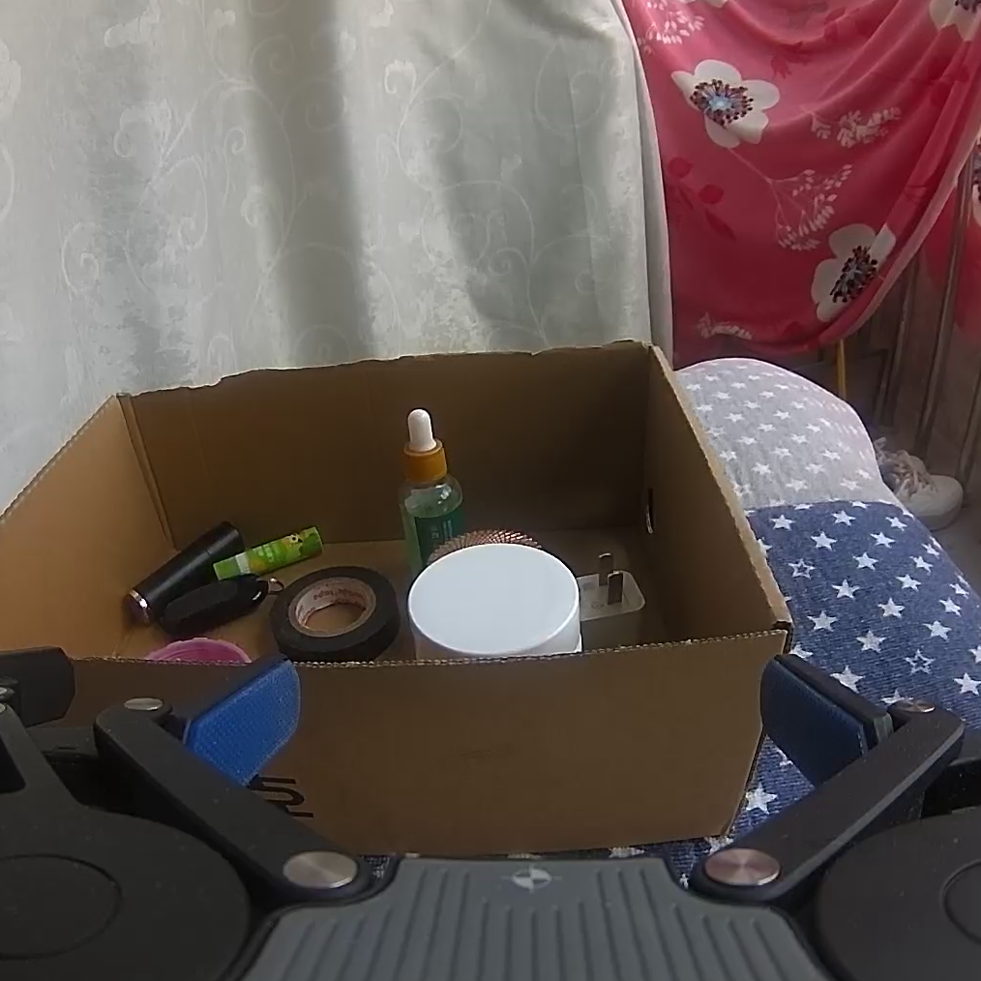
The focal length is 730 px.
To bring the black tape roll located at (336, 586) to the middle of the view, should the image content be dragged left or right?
right
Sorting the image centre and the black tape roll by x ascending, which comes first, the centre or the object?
the object
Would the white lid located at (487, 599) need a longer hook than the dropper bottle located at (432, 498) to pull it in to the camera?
no
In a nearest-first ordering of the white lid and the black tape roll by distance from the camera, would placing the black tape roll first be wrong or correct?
wrong
